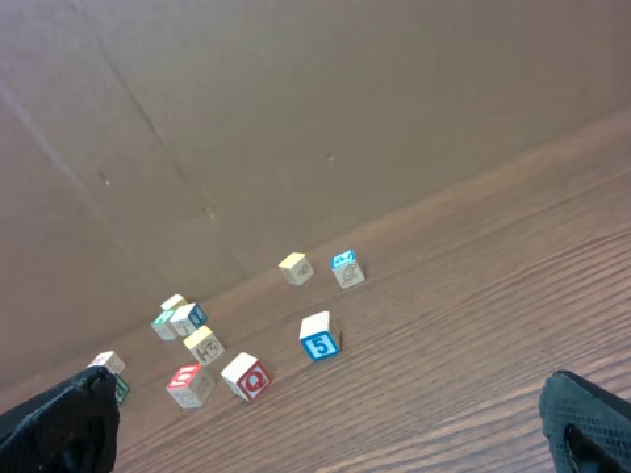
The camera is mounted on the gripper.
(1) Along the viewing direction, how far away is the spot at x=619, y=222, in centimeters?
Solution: 36.7 cm
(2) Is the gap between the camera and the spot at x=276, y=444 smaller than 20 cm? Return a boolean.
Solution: false
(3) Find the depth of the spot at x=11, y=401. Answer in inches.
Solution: 27.3 in
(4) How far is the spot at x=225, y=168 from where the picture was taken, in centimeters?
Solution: 60.1 cm
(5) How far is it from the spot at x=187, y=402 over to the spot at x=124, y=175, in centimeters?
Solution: 33.0 cm
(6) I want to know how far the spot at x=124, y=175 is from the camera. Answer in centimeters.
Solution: 60.4 cm
